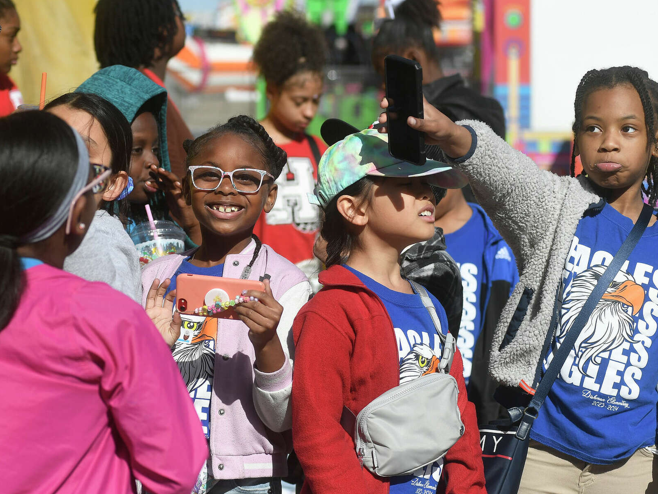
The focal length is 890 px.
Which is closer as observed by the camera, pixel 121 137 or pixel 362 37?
pixel 121 137

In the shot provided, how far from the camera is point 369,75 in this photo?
1592 cm

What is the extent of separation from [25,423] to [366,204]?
1.18 metres

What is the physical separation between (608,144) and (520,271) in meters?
0.45

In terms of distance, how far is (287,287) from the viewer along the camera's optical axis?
245 cm

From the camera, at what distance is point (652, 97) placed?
8.88 feet

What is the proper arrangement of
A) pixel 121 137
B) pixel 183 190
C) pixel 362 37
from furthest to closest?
1. pixel 362 37
2. pixel 183 190
3. pixel 121 137

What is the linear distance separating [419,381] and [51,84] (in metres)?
4.45

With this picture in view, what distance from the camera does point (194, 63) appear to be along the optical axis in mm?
25465

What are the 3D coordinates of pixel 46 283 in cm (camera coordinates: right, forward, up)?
(-50, 153, -6)

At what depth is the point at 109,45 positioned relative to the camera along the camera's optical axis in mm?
3725

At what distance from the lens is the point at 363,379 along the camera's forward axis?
2.22 m

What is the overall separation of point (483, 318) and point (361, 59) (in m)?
14.3

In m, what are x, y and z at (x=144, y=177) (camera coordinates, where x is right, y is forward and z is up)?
(-0.61, 2.89, 0.23)

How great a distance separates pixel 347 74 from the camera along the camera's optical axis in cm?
1587

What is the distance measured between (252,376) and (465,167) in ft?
2.61

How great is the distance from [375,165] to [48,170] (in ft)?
3.36

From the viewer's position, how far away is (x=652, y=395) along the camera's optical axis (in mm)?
2594

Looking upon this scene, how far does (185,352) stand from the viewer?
2.36 metres

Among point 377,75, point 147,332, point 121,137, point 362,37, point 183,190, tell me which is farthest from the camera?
point 362,37

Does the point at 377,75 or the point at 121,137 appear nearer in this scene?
the point at 121,137

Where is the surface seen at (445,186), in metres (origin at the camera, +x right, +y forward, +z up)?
(0.32, 2.48, 0.17)

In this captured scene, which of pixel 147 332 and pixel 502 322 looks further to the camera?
pixel 502 322
